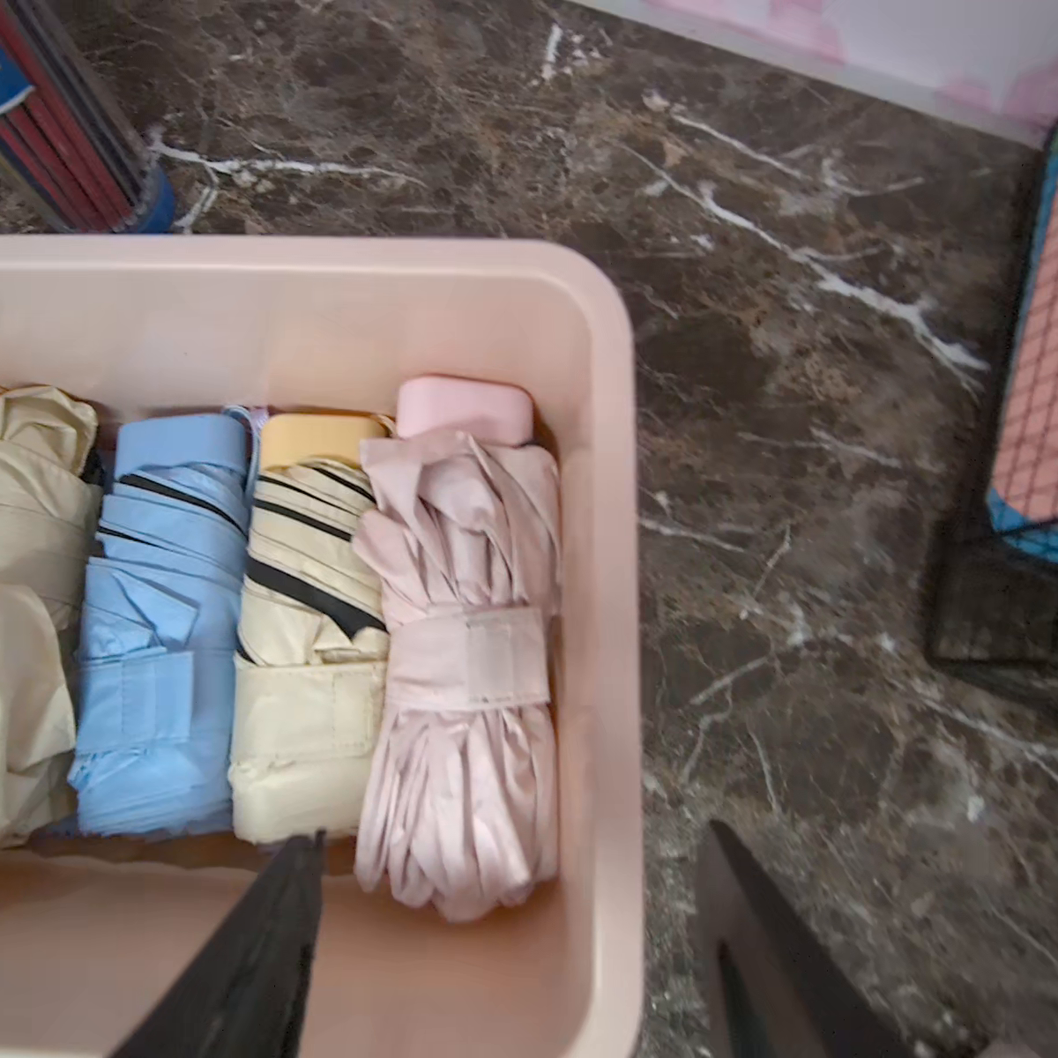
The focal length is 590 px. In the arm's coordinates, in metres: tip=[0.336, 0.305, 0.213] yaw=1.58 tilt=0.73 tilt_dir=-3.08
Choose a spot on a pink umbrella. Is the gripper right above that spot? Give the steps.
Pink umbrella: at (460, 659)
Where the gripper would land: (508, 789)
Error right in the image ≈ -0.016 m
Error up in the image ≈ 0.038 m
Image right, in the arm's axes = (cos(yaw), sin(yaw)) = (cos(1.58), sin(1.58)) = (-0.009, 1.000)
Image up, in the arm's axes = (-sin(yaw), cos(yaw)) = (-1.000, -0.009)
Move = error right × image right + error up × image up = -0.016 × (-0.009, 1.000) + 0.038 × (-1.000, -0.009) = (-0.038, -0.016) m
Goal = tip + move = (0.336, 0.305) + (-0.038, -0.016) = (0.298, 0.289) m
Distance to move = √((-0.038)² + (-0.016)²) = 0.041 m
Lined up (within 0.02 m)? 0.041 ≥ 0.02, so no
